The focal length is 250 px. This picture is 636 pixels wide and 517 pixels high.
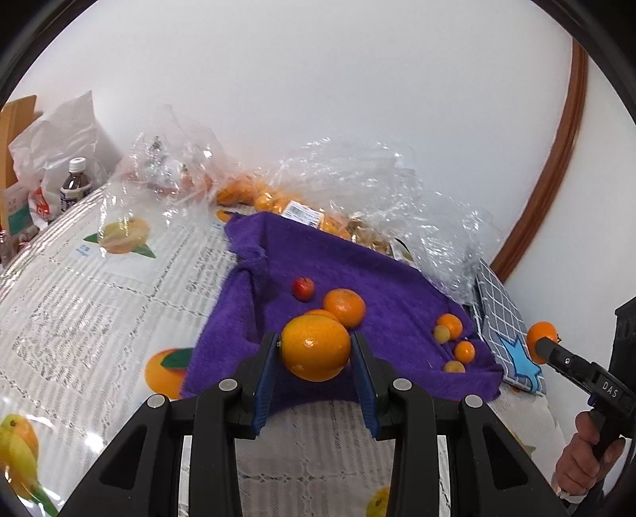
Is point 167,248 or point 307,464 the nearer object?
point 307,464

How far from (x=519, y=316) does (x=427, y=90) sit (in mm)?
575

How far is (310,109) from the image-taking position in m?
0.375

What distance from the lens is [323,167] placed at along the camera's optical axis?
1.288 feet

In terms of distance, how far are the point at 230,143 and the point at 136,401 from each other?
0.436 m

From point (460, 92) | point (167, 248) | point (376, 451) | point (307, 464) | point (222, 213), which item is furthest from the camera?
point (460, 92)

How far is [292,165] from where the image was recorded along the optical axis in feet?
1.249

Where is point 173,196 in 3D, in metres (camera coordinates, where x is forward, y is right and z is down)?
(0.241, -0.164, -0.093)

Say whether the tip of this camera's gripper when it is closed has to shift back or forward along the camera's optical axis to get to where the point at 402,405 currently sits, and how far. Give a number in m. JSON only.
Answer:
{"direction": "back", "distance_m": 0.061}

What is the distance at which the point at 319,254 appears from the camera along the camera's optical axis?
0.321m

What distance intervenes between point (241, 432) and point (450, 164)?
1.981 ft

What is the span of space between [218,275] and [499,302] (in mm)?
554

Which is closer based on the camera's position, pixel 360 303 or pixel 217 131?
pixel 360 303

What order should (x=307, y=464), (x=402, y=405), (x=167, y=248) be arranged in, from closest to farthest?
(x=402, y=405)
(x=307, y=464)
(x=167, y=248)

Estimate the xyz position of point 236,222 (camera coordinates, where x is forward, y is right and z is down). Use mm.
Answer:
(285, -96, -65)

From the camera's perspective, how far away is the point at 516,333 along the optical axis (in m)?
0.400

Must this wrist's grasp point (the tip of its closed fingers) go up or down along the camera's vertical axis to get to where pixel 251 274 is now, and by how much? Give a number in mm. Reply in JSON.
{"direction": "up", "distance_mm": 36}

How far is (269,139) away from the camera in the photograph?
0.397 metres

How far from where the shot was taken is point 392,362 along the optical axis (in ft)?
0.741

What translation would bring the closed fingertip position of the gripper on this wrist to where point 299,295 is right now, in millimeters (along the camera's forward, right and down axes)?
(107, -14, -16)

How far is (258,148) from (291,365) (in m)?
0.417

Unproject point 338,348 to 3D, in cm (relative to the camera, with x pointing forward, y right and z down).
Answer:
(10.7, 1.1, 3.3)

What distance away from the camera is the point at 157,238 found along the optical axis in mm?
222

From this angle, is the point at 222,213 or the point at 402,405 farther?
the point at 222,213

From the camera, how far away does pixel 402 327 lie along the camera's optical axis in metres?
0.284

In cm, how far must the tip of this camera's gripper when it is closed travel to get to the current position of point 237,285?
7.9

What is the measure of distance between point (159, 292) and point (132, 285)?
0.087 feet
